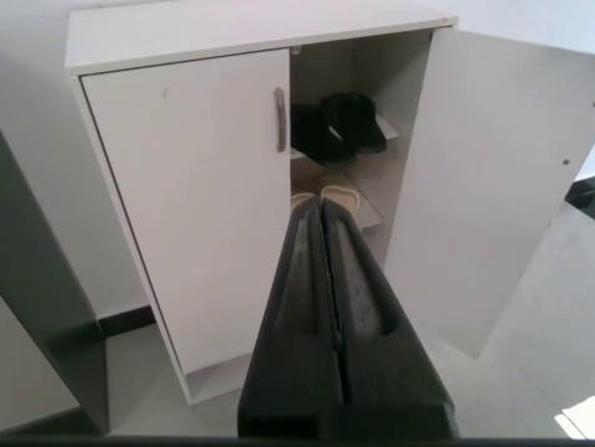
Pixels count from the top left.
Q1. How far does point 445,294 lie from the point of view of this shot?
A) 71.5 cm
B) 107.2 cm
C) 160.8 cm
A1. A) 71.5 cm

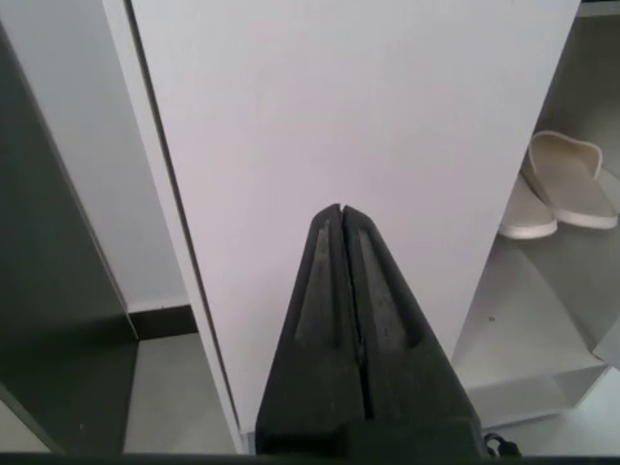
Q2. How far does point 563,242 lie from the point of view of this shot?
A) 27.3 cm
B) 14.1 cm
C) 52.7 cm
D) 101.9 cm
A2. C) 52.7 cm

